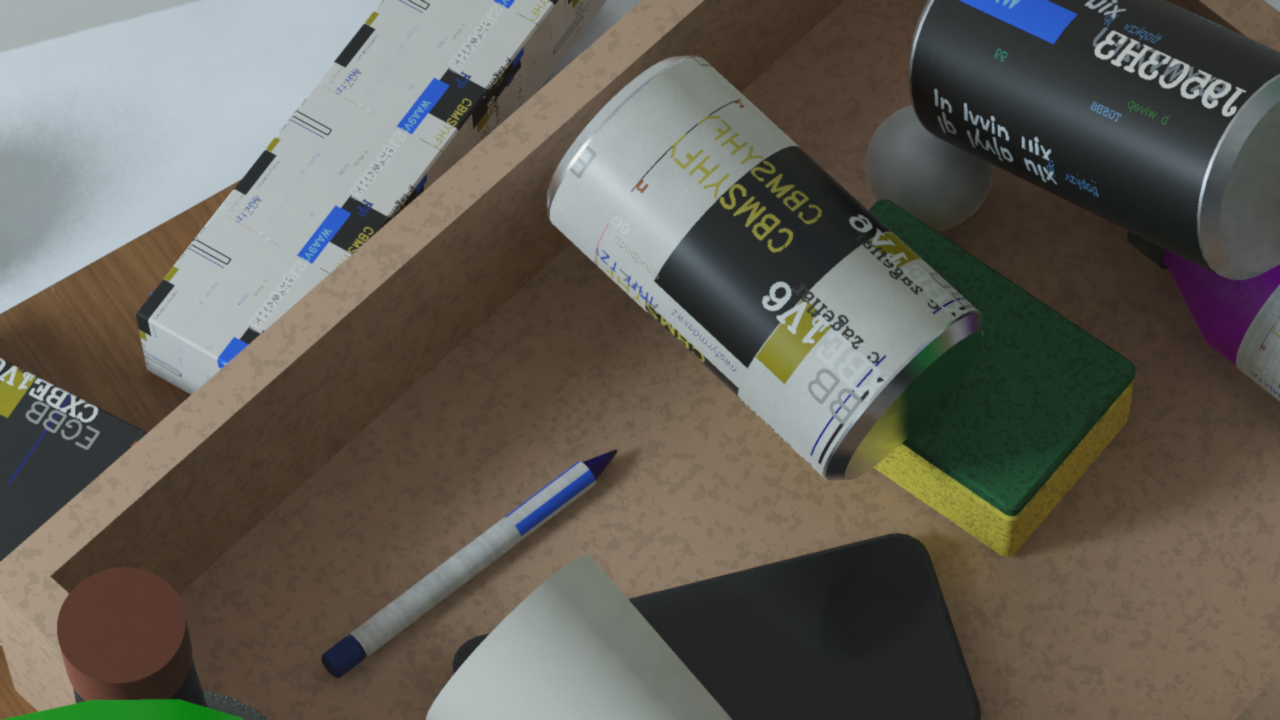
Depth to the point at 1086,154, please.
Estimated at 1.44 meters.

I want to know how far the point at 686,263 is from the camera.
Around 1.43 meters.

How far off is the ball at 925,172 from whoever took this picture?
Somewhere near 1.51 meters.

